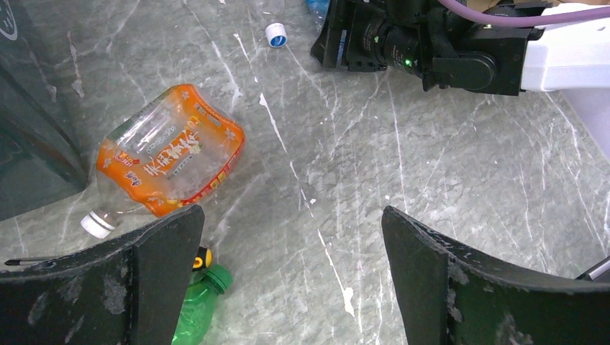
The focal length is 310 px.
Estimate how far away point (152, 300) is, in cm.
10.2
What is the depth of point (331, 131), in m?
0.464
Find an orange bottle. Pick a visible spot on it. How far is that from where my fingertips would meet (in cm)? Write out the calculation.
Where the fingertips would meet: pixel (291, 211), depth ≈ 14.9 cm
Orange bottle: pixel (170, 152), depth ≈ 34.9 cm
Ahead = object depth - fingertip depth = 34.9 - 14.9 = 20.0 cm
Right of the fingertips ≈ -14.4 cm
Down from the fingertips ≈ -4.2 cm
Total distance = √(ahead² + right² + down²) = √(20.0² + (-14.4)² + (-4.2)²) = 25.0 cm
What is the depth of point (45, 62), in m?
0.395
